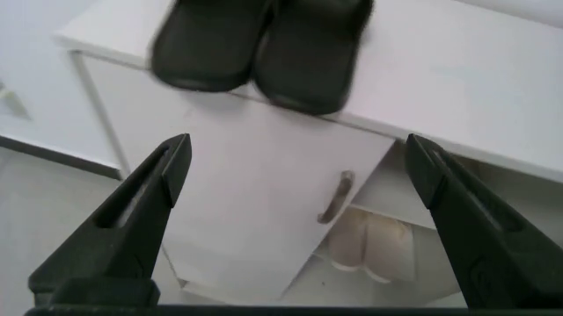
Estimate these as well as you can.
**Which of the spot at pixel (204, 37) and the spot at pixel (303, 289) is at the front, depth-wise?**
It looks like the spot at pixel (204, 37) is nearer.

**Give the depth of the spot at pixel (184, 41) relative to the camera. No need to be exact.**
213mm from the camera.

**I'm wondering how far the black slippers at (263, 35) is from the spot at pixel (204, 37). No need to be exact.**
About 49mm.

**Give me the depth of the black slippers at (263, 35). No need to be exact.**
Roughly 237mm.

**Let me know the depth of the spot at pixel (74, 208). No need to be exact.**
Looks like 940mm.

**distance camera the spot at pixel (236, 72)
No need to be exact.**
Its depth is about 208mm.

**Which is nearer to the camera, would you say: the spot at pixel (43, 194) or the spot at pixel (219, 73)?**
The closer one is the spot at pixel (219, 73).

